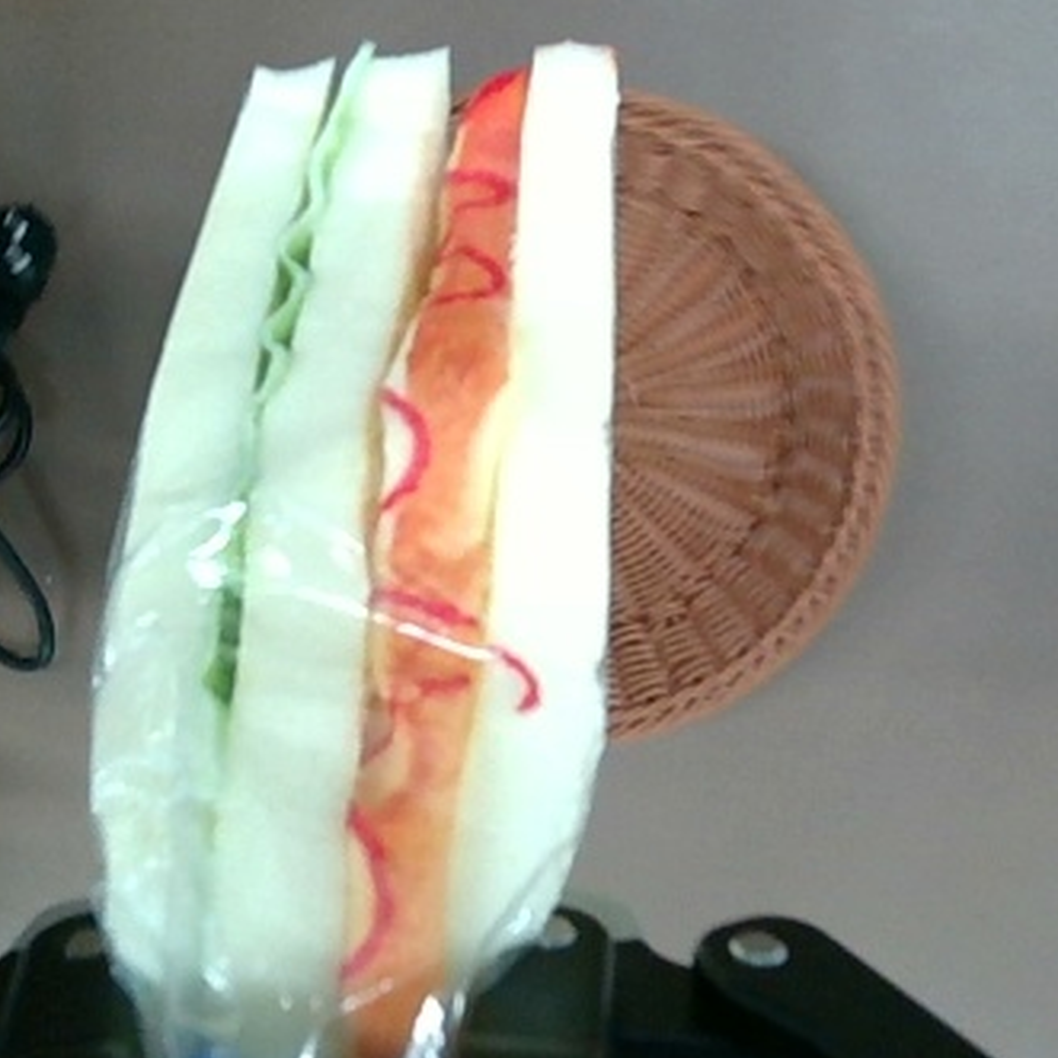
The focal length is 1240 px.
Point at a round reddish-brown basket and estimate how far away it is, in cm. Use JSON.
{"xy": [755, 346], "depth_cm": 55.2}
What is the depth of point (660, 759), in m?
0.627
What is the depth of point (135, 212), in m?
0.565
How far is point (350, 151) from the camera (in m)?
0.166
